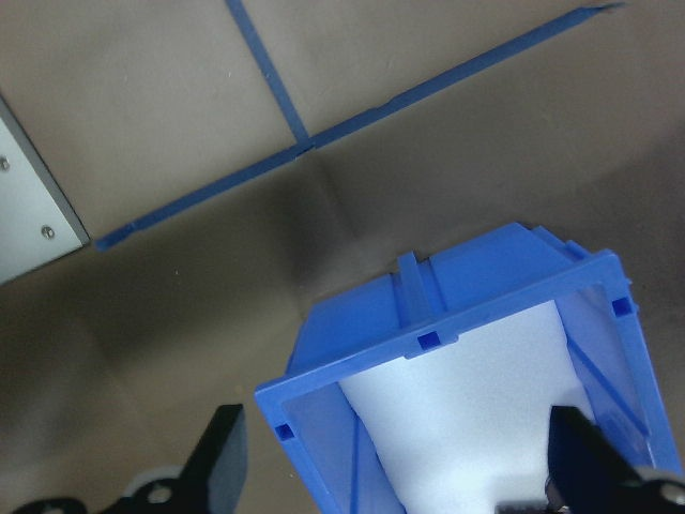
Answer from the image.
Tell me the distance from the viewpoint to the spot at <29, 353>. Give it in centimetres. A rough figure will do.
42 centimetres

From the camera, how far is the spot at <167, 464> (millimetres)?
442 millimetres

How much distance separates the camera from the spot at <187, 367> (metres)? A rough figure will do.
0.41 metres

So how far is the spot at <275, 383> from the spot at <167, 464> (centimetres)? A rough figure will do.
26 centimetres

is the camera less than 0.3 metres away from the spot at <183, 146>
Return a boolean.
false

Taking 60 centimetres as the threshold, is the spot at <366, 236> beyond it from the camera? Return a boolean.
false

